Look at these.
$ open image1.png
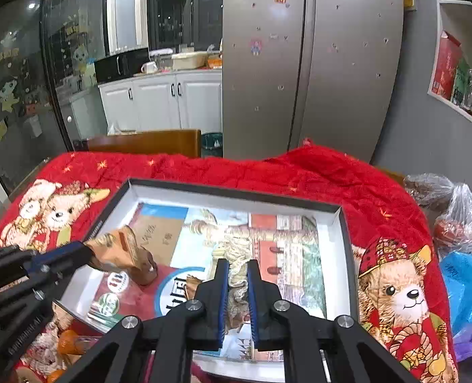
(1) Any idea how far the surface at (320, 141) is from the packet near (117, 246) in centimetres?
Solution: Approx. 111.8cm
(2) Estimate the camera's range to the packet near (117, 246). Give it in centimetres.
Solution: Approx. 15.8cm
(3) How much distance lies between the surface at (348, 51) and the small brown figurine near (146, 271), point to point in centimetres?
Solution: Approx. 111.4cm
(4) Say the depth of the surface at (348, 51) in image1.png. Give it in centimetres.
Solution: Approx. 70.8cm
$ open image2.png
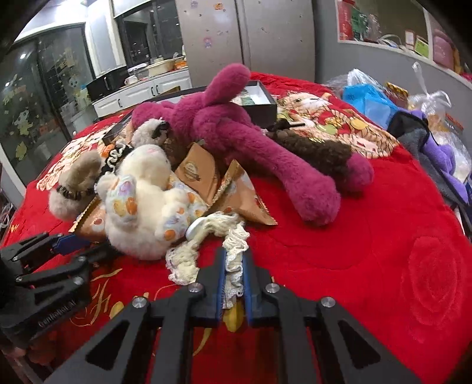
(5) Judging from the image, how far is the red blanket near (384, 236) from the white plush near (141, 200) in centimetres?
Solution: Approx. 19.5cm
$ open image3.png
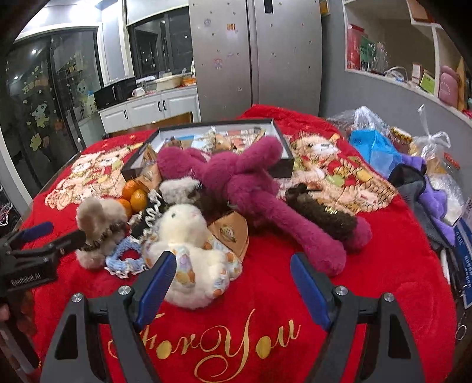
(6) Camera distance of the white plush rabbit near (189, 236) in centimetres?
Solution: Approx. 16.0cm
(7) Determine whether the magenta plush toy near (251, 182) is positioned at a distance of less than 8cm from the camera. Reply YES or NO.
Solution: NO
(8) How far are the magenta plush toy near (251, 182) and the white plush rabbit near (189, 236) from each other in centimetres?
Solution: Approx. 8.1cm
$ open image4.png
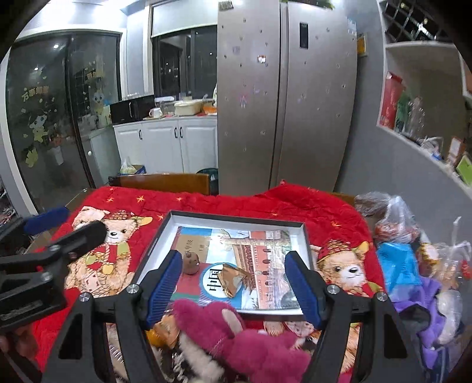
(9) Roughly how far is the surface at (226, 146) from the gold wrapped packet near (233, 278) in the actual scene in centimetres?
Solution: Approx. 106.4cm
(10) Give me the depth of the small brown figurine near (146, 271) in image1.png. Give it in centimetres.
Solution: Approx. 18.6cm
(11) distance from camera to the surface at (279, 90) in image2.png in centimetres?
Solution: Approx. 37.9cm
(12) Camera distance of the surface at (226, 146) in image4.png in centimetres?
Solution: Approx. 120.5cm
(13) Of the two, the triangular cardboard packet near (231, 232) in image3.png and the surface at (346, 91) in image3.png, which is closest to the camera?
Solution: The triangular cardboard packet near (231, 232) in image3.png
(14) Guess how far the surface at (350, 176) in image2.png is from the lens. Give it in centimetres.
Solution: Approx. 13.1cm
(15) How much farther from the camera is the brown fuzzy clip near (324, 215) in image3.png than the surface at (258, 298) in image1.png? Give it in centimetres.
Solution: 9.6cm
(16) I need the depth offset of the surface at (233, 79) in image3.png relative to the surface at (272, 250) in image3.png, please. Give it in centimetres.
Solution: Approx. 84.1cm
